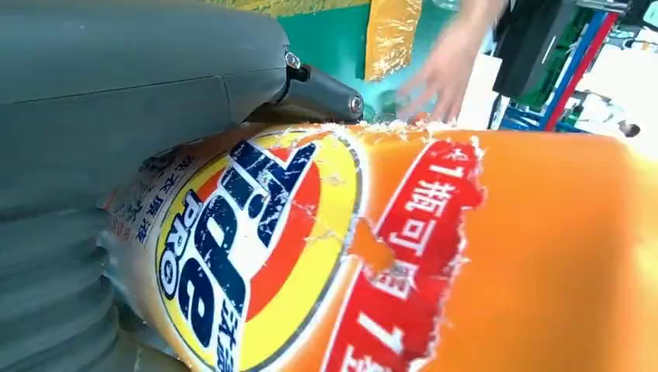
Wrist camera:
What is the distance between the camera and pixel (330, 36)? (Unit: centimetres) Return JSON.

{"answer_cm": 34.5}

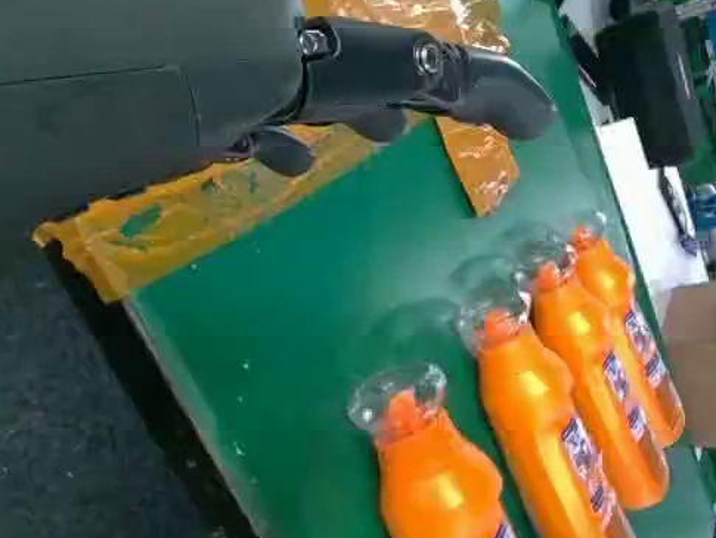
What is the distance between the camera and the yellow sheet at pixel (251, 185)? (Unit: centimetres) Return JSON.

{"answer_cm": 36.9}

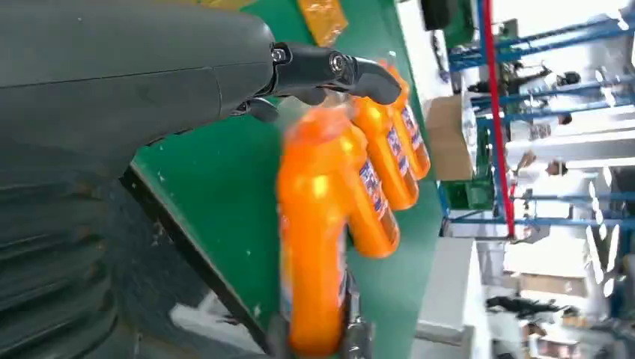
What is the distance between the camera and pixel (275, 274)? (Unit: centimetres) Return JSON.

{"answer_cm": 40.4}

